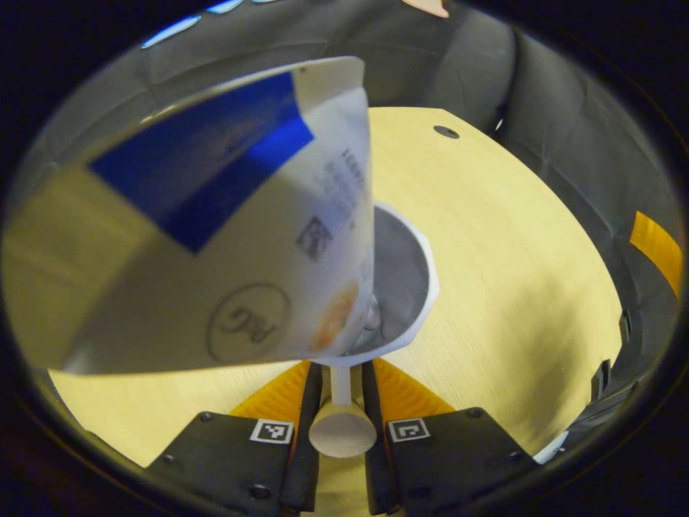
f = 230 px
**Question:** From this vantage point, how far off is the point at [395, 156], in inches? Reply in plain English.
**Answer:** The distance from the camera to the point at [395, 156] is 11.4 inches.

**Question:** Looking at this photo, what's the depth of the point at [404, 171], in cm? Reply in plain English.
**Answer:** From where the picture was taken, the point at [404, 171] is about 27.4 centimeters away.

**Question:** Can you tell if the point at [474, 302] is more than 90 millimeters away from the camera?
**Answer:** yes

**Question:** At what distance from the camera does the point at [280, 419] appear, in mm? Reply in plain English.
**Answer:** Relative to the camera, the point at [280, 419] sits at a depth of 70 millimeters.

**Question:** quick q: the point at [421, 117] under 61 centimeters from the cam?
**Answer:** yes

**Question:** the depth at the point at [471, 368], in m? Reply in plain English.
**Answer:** Along the camera's viewing axis, the point at [471, 368] is 0.163 meters out.

